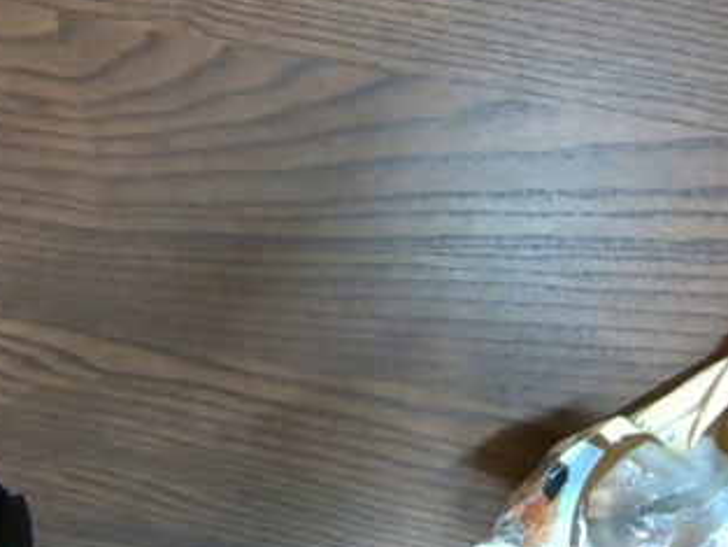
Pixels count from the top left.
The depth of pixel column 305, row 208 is 0.30 m.
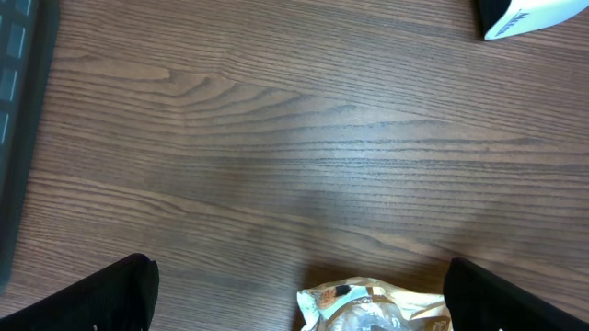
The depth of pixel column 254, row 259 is 0.30 m.
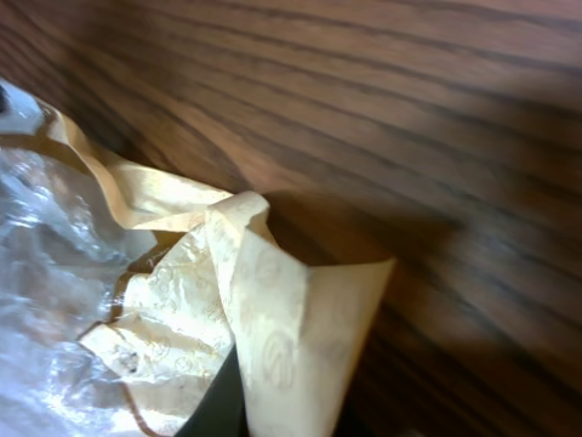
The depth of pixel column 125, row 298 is 0.13 m.
